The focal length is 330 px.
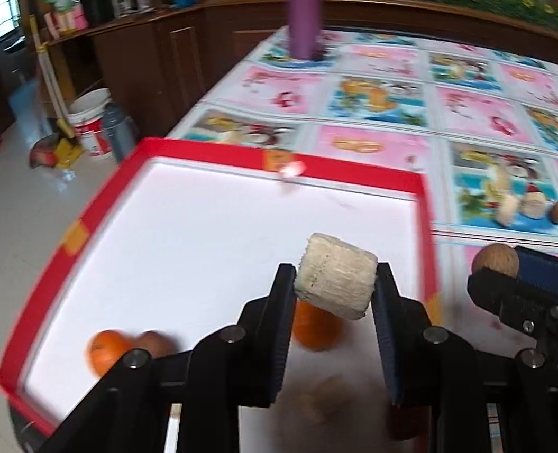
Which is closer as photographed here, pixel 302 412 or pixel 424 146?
pixel 302 412

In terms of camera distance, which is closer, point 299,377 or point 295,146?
point 299,377

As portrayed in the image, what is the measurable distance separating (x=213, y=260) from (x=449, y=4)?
1.363m

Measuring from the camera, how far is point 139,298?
0.210 meters

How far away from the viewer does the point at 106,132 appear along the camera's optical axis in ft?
4.637

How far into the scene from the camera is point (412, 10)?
97.3 centimetres

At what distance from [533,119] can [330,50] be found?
36.9cm

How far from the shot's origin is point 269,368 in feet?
0.249

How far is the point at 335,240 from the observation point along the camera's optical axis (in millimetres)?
115

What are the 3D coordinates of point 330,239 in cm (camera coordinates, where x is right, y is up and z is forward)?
(1.8, -0.5, 11.5)

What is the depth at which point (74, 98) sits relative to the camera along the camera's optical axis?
64.06 inches

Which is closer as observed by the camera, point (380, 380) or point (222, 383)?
point (222, 383)

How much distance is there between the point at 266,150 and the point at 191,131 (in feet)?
0.418

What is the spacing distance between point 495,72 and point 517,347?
0.499m

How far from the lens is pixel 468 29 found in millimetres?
948

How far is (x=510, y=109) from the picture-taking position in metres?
0.354

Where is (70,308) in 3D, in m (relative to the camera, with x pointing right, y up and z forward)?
(-0.160, -0.065, 0.204)
